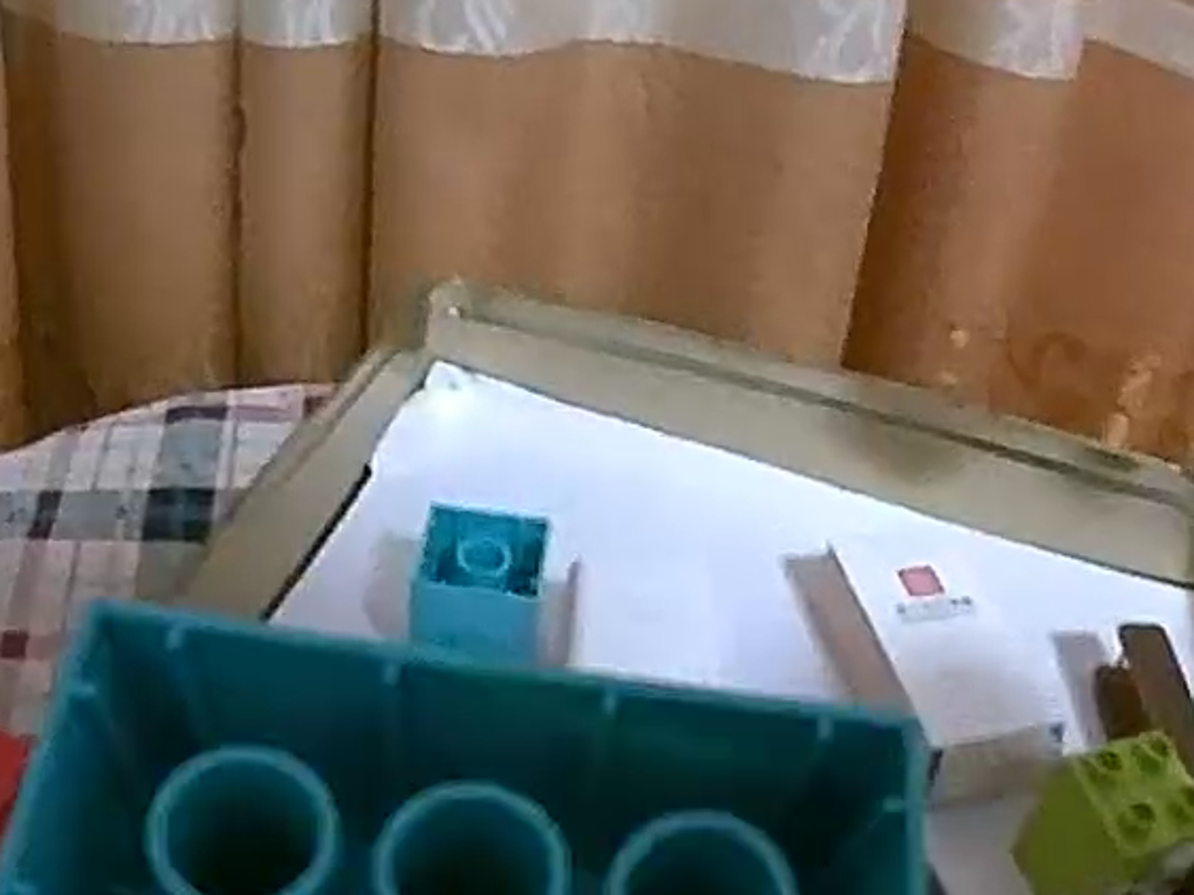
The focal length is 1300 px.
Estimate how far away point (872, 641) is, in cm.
32.5
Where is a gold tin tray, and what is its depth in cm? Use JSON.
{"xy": [876, 437], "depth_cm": 39.2}
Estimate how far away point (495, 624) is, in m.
0.31
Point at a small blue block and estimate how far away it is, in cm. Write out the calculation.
Pixel: (476, 590)
Endpoints: (414, 576), (541, 592)
Size in pixels = √((541 - 414)² + (592 - 576)²) = 128 px
Actual size ≈ 3.2 cm
Depth = focal length × actual size / size in pixels = 1300 × 3.2 / 128 = 32.5 cm
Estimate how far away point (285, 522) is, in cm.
35.3
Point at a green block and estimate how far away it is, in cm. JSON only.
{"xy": [1125, 819], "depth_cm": 25.7}
